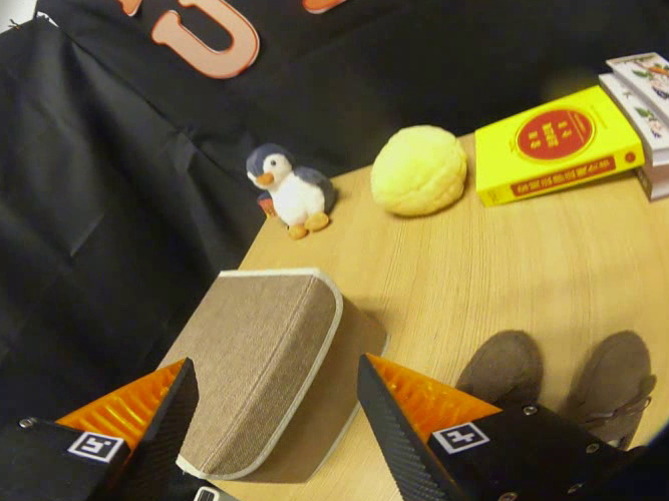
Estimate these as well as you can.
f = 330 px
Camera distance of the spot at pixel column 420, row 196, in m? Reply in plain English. The depth of the spot at pixel column 420, row 196 is 0.497 meters.
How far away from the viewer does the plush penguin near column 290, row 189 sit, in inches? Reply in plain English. The range from the camera to the plush penguin near column 290, row 189 is 25.9 inches.
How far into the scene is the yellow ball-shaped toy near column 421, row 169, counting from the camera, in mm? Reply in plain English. The yellow ball-shaped toy near column 421, row 169 sits 475 millimeters from the camera.
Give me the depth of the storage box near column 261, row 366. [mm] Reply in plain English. The distance between the lens and the storage box near column 261, row 366 is 273 millimeters.
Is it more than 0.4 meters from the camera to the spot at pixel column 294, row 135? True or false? True.
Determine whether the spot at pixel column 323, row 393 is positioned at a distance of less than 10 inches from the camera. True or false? False.
